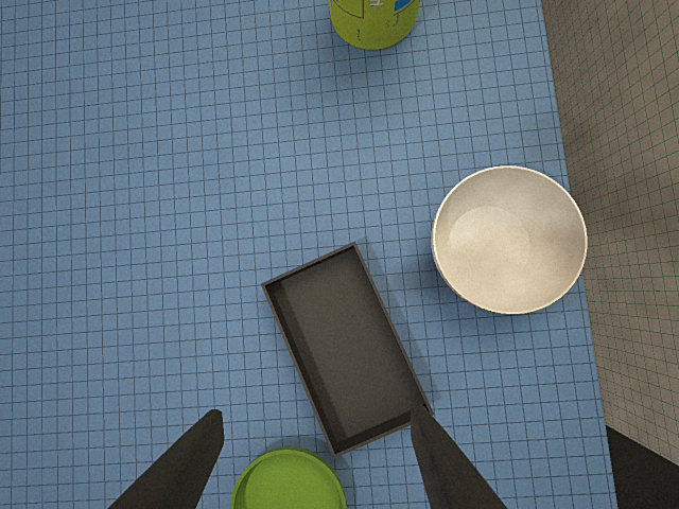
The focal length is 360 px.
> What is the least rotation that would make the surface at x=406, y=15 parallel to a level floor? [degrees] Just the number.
89
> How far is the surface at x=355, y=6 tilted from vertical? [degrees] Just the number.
0
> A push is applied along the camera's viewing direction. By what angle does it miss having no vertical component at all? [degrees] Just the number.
83
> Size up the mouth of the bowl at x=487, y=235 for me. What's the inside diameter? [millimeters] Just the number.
97
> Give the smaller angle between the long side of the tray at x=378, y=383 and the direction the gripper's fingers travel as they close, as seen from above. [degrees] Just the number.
68
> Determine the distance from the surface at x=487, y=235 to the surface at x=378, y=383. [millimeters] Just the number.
142
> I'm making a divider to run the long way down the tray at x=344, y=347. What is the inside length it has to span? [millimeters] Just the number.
130
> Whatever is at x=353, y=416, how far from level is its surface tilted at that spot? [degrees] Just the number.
0
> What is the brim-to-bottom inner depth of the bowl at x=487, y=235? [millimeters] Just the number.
39
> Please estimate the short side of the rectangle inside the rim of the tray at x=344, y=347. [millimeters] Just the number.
73
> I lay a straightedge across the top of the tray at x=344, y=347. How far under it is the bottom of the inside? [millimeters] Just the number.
19
